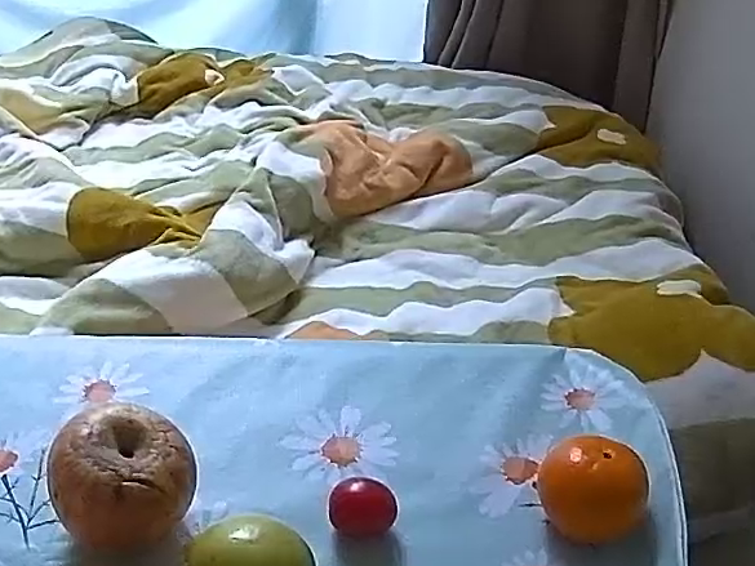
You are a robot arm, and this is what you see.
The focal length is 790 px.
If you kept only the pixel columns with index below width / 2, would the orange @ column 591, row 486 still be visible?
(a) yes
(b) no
b
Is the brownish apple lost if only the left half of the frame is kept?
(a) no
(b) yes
a
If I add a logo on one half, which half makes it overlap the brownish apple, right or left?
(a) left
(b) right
a
